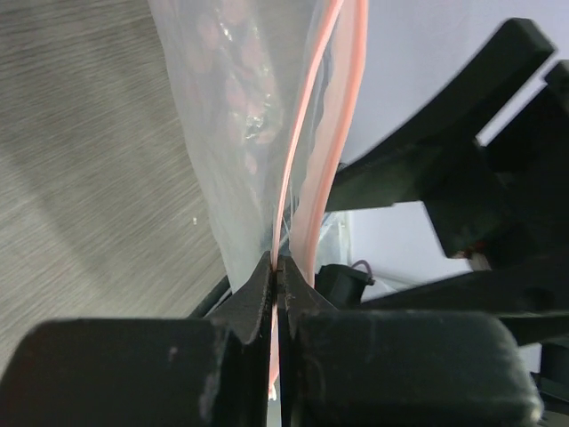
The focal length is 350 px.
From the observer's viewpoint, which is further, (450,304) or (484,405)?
(450,304)

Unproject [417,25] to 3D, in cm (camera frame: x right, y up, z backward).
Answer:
(19.9, 28.7, -52.2)

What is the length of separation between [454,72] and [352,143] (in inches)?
8.59

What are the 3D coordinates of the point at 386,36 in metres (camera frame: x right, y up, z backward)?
(0.161, 0.284, -0.552)

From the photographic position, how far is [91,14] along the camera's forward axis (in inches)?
9.49

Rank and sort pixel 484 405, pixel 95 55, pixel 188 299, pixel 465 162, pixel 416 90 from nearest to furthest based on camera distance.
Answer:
pixel 484 405, pixel 465 162, pixel 95 55, pixel 188 299, pixel 416 90

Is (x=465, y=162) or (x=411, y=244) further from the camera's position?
(x=411, y=244)

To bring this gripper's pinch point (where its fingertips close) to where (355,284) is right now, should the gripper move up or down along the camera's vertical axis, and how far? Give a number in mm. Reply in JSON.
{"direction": "down", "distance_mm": 71}

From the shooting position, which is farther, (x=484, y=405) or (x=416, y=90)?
(x=416, y=90)

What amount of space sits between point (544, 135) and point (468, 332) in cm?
14.6

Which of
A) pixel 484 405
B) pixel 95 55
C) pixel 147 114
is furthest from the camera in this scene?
pixel 147 114

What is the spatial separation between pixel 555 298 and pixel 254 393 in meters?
0.104

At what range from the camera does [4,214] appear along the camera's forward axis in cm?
21.9

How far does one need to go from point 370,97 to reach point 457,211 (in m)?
0.492

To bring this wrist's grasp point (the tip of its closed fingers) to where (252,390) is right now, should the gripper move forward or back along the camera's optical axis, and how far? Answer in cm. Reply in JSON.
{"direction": "back", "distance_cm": 9.2}

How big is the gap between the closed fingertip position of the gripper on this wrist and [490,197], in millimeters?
102

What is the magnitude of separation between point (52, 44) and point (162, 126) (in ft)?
0.334

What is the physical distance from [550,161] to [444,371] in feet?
0.479

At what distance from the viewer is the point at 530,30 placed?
130mm

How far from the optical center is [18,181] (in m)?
0.222

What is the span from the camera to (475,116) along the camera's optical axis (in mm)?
145

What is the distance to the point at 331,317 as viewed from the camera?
36 mm

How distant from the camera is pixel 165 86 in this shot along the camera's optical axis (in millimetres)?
306

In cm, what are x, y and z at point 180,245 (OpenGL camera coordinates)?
(-10.7, -3.1, -35.8)

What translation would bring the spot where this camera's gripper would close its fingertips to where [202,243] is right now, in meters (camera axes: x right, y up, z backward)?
(-0.088, -0.013, -0.237)

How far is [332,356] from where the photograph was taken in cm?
3.4

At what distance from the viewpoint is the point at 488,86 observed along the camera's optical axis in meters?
0.137
